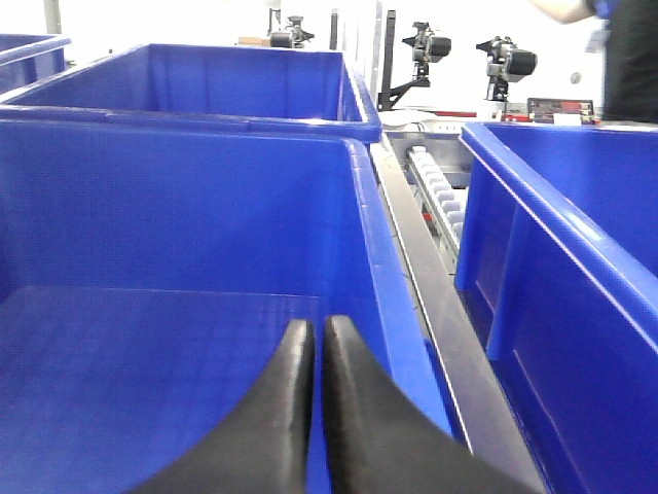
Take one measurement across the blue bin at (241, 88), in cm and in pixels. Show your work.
Real span ≈ 34.6 cm
Endpoints: (64, 75), (369, 98)
Apparent span = sqrt((369 - 64)^2 + (98 - 75)^2) = 306 px
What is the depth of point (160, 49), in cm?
87.0
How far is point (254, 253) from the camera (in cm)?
47.0
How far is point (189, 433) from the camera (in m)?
0.339
